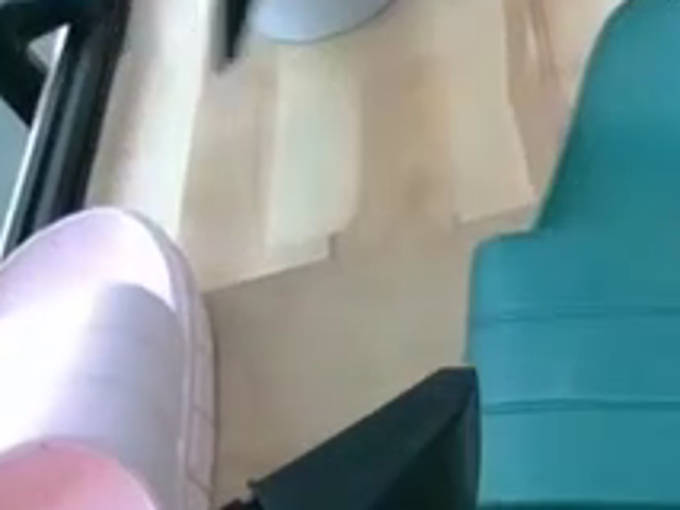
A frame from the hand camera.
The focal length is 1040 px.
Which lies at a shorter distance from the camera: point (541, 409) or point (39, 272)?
Point (541, 409).
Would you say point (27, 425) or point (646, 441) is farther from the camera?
Point (27, 425).
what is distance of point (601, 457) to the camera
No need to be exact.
263 mm.
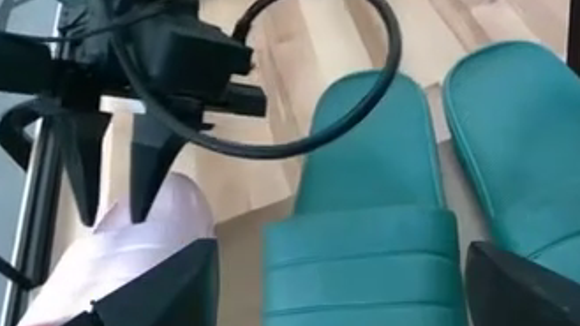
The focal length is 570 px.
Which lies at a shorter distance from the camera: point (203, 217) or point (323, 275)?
Point (323, 275).
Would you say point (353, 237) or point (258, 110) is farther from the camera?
Point (258, 110).
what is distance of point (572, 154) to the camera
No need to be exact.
333 mm.
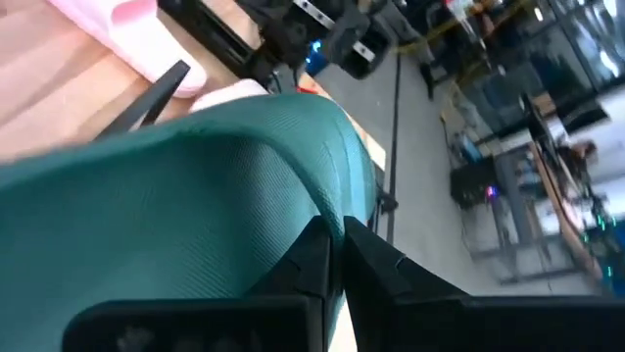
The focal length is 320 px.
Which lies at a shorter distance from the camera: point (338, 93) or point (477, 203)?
Point (338, 93).
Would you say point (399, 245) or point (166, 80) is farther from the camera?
Point (399, 245).
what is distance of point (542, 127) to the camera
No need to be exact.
3519 mm.
